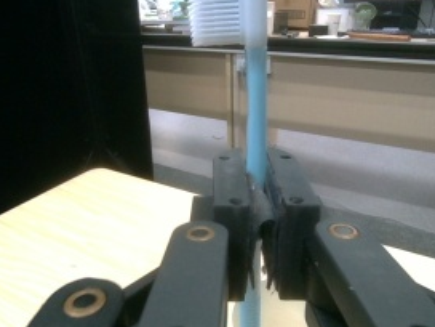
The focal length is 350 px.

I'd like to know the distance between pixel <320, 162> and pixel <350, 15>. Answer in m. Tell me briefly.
The estimated distance from pixel <350, 15> to pixel <320, 162> is 0.80 metres.
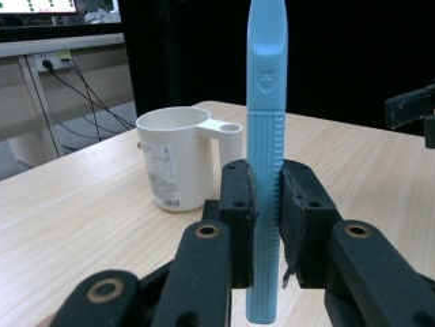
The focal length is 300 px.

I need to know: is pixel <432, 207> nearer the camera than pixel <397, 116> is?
no
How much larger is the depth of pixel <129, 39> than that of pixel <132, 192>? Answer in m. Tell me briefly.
Seen from the camera, pixel <129, 39> lies further off than pixel <132, 192> by about 0.90 metres.
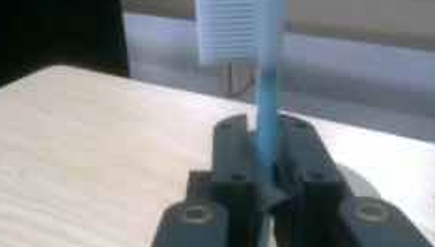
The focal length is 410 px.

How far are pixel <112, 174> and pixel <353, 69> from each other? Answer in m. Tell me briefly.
The estimated distance from pixel <353, 69> to pixel <112, 174> is 1.82 metres.
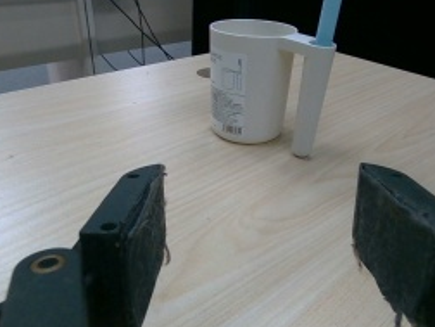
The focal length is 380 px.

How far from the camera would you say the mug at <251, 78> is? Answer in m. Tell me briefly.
The z-distance from the camera to the mug at <251, 78> is 0.31 metres.
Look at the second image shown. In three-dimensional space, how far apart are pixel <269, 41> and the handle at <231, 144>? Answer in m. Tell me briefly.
The handle at <231, 144> lies at a distance from pixel <269, 41> of about 0.19 metres.
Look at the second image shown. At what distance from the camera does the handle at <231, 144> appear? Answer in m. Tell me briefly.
The camera sees the handle at <231, 144> at a depth of 0.27 metres.
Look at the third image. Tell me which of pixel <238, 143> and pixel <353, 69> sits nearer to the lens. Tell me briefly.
Measured from the camera, the closer of pixel <238, 143> and pixel <353, 69> is pixel <238, 143>.
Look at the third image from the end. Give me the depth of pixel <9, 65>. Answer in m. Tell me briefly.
The estimated depth of pixel <9, 65> from the camera is 1.29 metres.
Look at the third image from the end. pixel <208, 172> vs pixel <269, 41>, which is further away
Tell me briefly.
Looking at pixel <208, 172> and pixel <269, 41>, the one further back is pixel <208, 172>.
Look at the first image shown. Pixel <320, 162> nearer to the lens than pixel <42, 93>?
no
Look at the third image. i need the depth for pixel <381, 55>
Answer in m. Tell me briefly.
From the lens, pixel <381, 55> is about 2.12 metres away.
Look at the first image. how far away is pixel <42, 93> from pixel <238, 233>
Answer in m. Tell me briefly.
Measured in 3D, the distance from pixel <238, 233> to pixel <42, 93> is 1.47 metres.
